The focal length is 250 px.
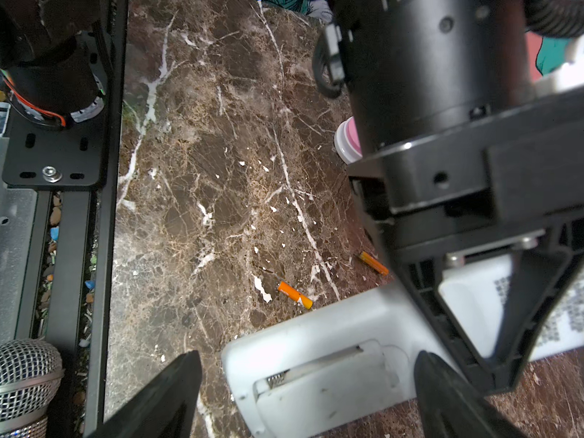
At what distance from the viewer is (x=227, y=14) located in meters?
0.418

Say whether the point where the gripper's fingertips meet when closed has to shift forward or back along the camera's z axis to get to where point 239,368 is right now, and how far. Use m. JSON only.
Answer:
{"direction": "forward", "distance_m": 0.019}

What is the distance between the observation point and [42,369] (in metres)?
0.173

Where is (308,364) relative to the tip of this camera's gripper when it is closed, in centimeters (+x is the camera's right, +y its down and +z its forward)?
(0.3, 0.7, 1.5)

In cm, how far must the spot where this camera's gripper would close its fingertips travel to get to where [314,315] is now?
2.4

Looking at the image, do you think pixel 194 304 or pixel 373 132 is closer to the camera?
pixel 373 132

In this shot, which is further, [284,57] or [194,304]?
[284,57]

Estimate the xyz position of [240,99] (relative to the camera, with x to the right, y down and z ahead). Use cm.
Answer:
(-7.3, -15.8, 36.0)

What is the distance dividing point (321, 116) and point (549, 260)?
0.365m

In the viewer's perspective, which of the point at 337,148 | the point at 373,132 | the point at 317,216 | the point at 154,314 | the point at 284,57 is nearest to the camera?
the point at 373,132

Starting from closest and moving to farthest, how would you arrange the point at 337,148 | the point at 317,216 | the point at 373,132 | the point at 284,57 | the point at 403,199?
the point at 403,199, the point at 373,132, the point at 317,216, the point at 337,148, the point at 284,57

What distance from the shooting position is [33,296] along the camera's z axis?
0.708 feet

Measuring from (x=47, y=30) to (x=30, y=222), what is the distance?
14.8 centimetres

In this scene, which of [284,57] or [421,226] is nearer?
[421,226]

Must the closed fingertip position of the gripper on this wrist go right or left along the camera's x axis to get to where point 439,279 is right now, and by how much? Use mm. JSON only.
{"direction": "right", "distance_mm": 45}

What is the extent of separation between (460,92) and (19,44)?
0.267m

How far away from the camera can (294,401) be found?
0.106 metres

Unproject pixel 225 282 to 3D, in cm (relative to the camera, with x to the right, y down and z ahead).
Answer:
(-7.0, 6.4, 26.4)

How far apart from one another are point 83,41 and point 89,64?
2.9cm

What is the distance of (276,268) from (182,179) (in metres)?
0.145

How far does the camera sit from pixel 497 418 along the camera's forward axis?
57 mm

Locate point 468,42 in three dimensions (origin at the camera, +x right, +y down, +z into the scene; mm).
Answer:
(47, -44, 64)

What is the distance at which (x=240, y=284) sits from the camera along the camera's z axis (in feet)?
0.879

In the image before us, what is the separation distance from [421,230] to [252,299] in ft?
0.740

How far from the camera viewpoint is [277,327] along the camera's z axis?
11.7 cm

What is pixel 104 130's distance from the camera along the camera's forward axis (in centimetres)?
27.8

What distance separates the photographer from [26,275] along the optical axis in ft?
0.722
